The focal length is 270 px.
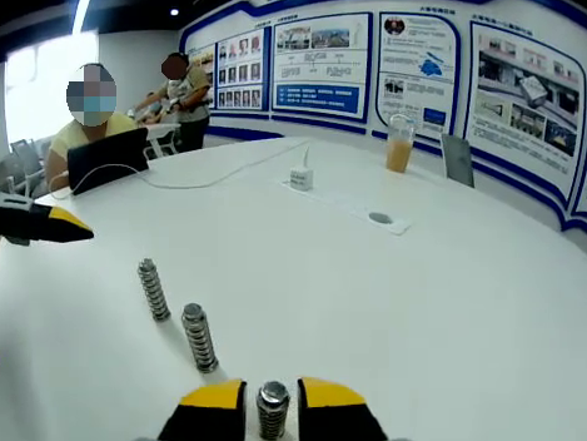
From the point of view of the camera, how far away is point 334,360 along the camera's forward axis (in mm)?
176

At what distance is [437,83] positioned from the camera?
5.191 ft

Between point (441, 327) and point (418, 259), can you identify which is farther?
point (418, 259)

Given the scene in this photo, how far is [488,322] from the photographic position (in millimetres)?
212

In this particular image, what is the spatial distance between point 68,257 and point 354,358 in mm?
369

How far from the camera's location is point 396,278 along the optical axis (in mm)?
274

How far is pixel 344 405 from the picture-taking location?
0.080m

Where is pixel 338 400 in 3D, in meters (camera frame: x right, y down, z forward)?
(0.019, 0.068, 0.083)

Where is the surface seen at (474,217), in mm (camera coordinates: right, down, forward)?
(415, -22, 499)

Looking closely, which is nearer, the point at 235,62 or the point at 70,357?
the point at 70,357

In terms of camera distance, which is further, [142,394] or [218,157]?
[218,157]

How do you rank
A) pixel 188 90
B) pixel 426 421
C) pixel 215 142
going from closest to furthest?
pixel 426 421, pixel 188 90, pixel 215 142

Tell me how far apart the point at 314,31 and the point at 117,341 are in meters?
2.781

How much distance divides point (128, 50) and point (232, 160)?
4.577m

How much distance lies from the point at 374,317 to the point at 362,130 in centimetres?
224.1

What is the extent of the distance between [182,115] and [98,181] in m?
1.980

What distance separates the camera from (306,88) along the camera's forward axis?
2.438 metres

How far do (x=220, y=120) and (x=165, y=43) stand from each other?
7.156 feet

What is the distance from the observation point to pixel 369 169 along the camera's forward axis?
72.3 centimetres

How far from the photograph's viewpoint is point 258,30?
2.527 meters

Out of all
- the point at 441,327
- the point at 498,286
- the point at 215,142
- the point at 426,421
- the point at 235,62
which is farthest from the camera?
the point at 215,142

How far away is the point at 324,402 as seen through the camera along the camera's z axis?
0.270ft

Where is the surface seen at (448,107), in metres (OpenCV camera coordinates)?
(1.159, -0.881, 1.593)
